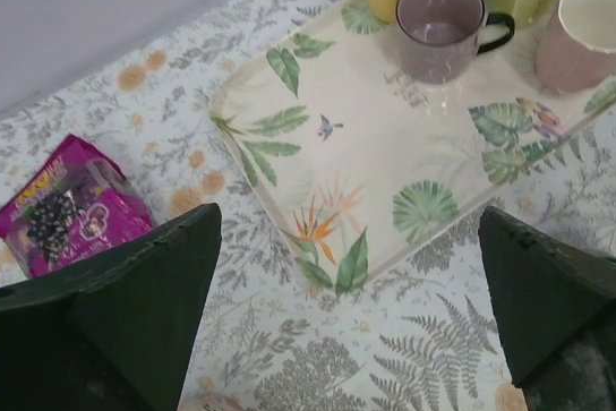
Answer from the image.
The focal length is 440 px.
<question>Suppose two copies of the mauve mug at pixel (443,16) slid sideways at the same speed in opposite directions. Which way, left or right, is the one that exits the photo last going?</question>
<answer>Left.</answer>
<question>A card covers exactly one half of the image, right or left. Which half must it be if the mauve mug at pixel (443,16) is hidden?</question>
<answer>Right.</answer>
<question>Which side of the pale pink mug at pixel (606,16) is its near side to the gripper, right or left, as the camera sees it?</question>
<answer>Left.</answer>
